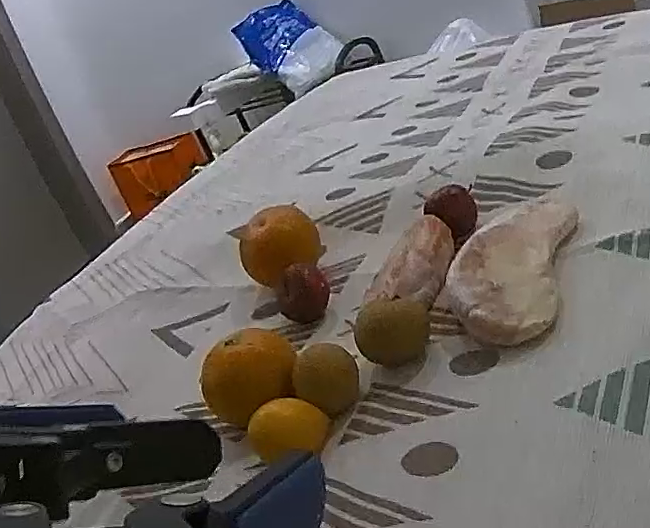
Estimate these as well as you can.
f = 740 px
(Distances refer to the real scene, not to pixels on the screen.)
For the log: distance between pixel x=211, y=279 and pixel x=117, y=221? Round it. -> 271 cm
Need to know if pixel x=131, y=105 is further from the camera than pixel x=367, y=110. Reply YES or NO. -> YES
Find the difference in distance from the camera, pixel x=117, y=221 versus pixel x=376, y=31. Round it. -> 97 cm
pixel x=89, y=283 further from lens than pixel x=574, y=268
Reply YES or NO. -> YES
